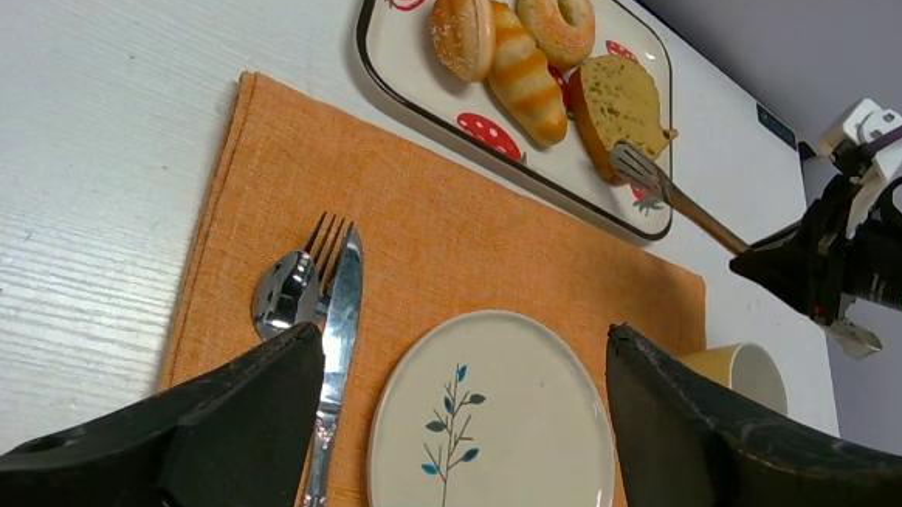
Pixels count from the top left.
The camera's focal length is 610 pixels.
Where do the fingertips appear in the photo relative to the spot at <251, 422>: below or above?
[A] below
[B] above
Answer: B
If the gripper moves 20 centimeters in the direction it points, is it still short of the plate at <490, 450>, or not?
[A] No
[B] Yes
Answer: A
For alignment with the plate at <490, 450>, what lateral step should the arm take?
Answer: right 0.9 centimeters
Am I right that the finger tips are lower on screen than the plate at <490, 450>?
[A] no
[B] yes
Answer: A
